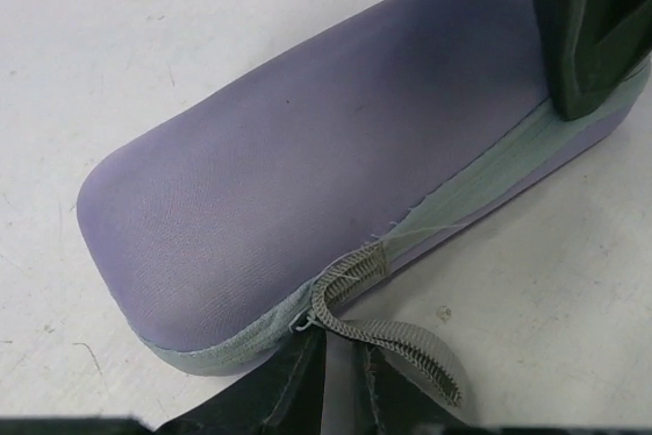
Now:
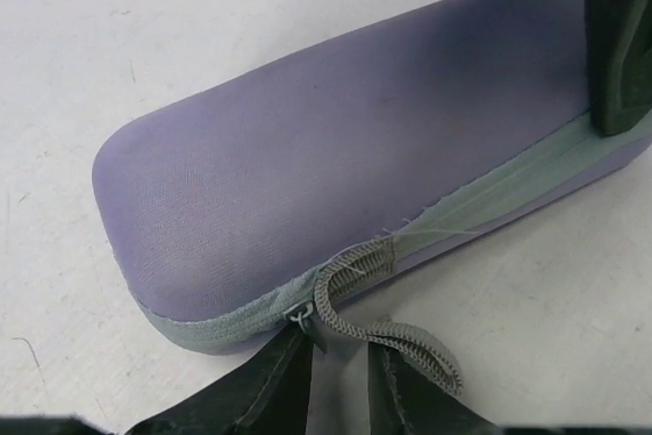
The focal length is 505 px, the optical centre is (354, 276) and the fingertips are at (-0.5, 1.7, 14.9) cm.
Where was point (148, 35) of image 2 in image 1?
[183, 38]
